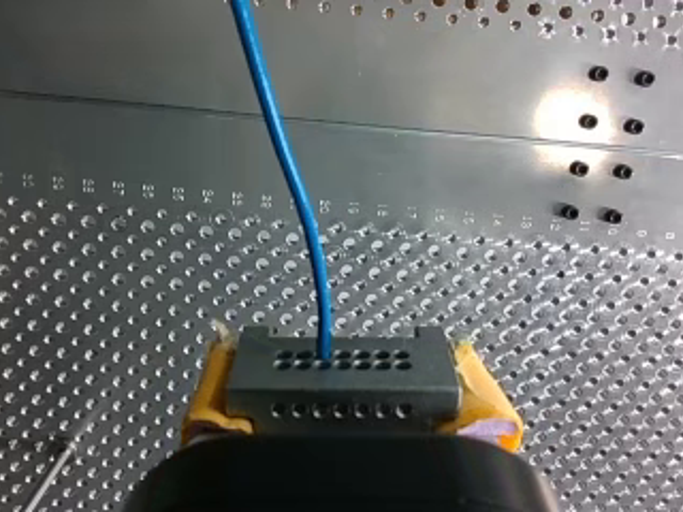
- What's the depth to the spot at pixel (135, 346), in centimetres?
- The spot at pixel (135, 346) is at a depth of 46.8 centimeters.
- Any idea how far the spot at pixel (231, 144) is from the spot at pixel (75, 225), in centimetres?
- The distance from the spot at pixel (231, 144) to the spot at pixel (75, 225) is 12.2 centimeters.
- Is the spot at pixel (218, 90) more than 30 centimeters from where the picture was taken?
- yes
- I need to know if the spot at pixel (9, 387) is closer than 25 centimeters to the camera.
- no
- What's the spatial distance between the spot at pixel (9, 387) and the spot at pixel (199, 282), in centimetres?
- The straight-line distance between the spot at pixel (9, 387) and the spot at pixel (199, 282) is 16.6 centimeters.
- what depth is the spot at pixel (231, 144) at
(in centimetres)
- From where the picture was taken, the spot at pixel (231, 144) is about 42.6 centimeters away.
- Based on this photo, what's the distance between the spot at pixel (560, 327) and the spot at pixel (218, 90), in centimetres?
- The straight-line distance between the spot at pixel (560, 327) and the spot at pixel (218, 90) is 29.0 centimeters.
